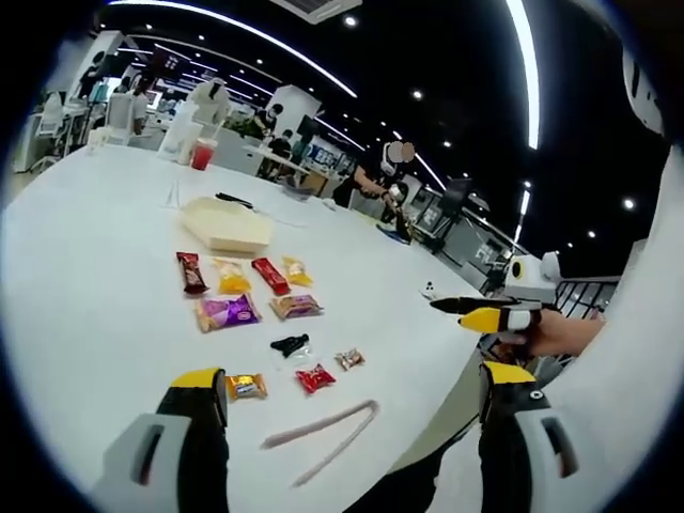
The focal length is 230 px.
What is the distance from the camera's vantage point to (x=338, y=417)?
8.09 inches

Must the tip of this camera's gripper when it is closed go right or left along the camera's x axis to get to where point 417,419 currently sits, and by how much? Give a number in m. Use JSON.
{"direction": "right", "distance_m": 0.096}

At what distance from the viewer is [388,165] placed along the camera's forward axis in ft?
5.523

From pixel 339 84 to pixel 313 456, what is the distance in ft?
15.492

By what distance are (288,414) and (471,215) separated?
20.700ft

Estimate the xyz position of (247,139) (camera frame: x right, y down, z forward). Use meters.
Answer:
(-1.529, -1.872, 2.774)

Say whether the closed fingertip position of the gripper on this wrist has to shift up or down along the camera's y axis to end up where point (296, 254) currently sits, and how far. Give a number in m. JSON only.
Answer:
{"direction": "up", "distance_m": 0.071}

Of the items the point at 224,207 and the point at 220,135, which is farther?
the point at 220,135

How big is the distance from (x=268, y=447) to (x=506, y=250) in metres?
6.166

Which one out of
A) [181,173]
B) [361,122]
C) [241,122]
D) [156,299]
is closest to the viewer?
[156,299]

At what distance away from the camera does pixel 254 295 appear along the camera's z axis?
31.6 centimetres

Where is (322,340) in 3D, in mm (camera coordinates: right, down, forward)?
(-38, 110, 309)

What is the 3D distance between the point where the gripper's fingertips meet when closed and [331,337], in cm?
21.2

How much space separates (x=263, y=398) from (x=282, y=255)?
0.329m

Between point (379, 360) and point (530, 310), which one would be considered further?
point (379, 360)

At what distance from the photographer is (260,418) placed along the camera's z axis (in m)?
0.162

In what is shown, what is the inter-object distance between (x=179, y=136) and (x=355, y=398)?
99.3cm

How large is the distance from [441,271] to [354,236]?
29.42 inches

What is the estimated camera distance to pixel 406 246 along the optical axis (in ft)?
4.874

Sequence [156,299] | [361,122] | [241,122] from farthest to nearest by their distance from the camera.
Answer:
1. [361,122]
2. [241,122]
3. [156,299]

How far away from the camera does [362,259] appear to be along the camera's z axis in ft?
2.427

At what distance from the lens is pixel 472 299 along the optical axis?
0.304 m

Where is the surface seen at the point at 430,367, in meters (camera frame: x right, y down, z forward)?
(0.154, 0.196, 0.378)

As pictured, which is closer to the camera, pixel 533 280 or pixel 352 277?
pixel 533 280

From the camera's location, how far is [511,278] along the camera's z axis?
274 mm

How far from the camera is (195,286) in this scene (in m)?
0.240

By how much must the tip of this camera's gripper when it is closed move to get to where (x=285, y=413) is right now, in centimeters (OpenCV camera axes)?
(-6.0, 9.7, 5.8)
